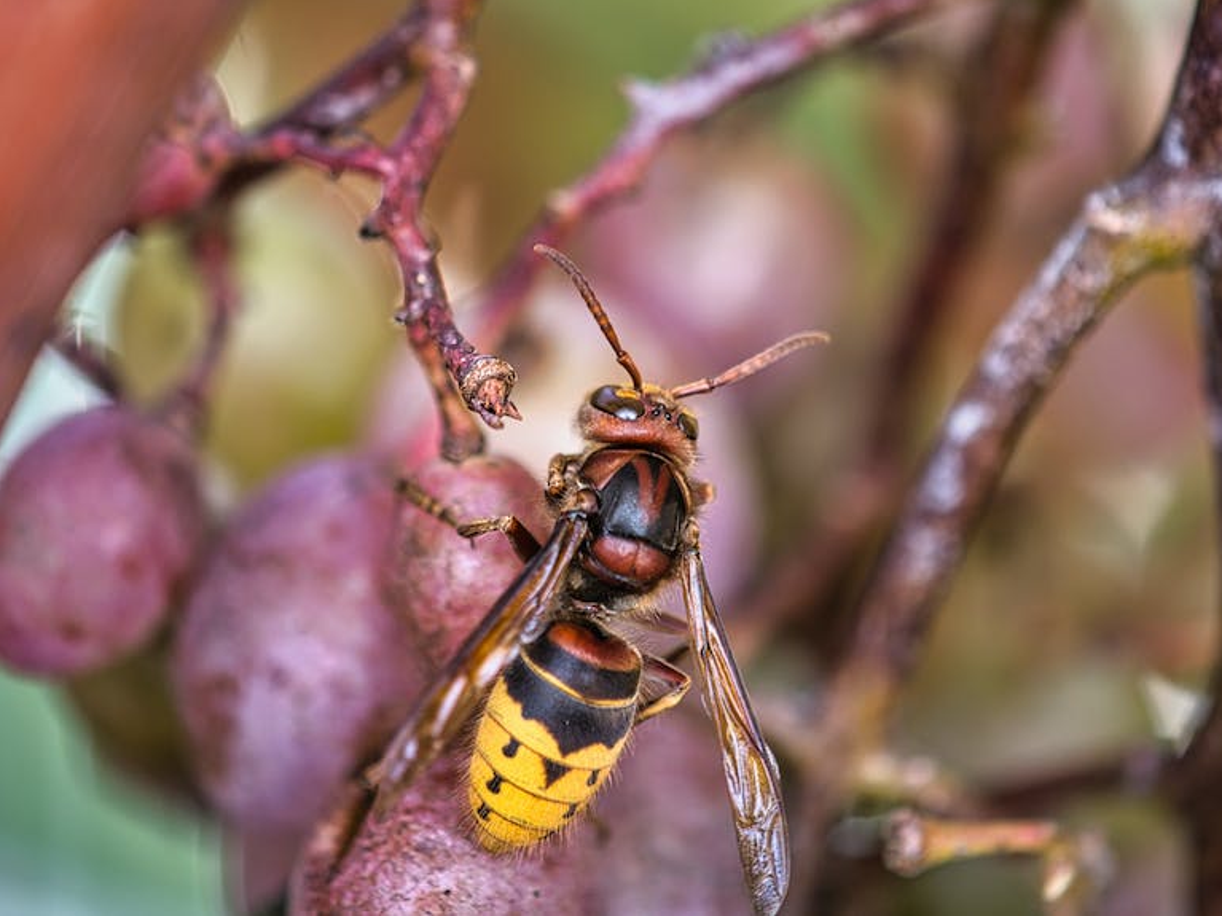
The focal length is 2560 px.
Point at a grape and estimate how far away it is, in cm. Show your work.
Pixel: (293, 644)
Opposite edges: (255, 829), (335, 456)
Size in pixels = √((335 - 255)² + (829 - 456)²) = 381 px
Actual size ≈ 1.8 cm
Distance = focal length × actual size / size in pixels = 2560 × 1.8 / 381 = 12.1 cm
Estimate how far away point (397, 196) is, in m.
0.106
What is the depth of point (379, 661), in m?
0.117
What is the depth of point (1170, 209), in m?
0.111
